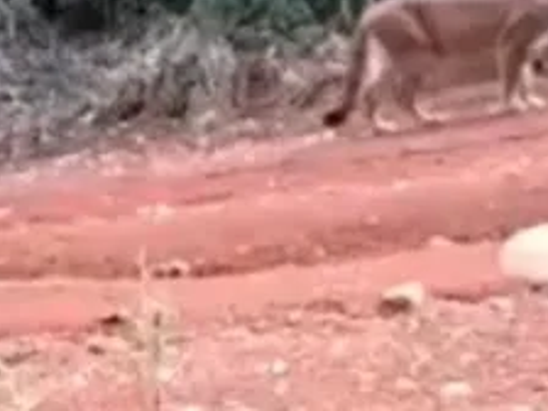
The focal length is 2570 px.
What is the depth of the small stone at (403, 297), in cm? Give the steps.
Edges: (378, 305), (427, 295)
Real size ≈ 9.9 cm
Apparent size = sqrt((427 - 378)^2 + (305 - 295)^2) = 50 px
Distance from the camera = focal length * real size / apparent size = 2570 * 9.9 / 50 = 508.9 cm
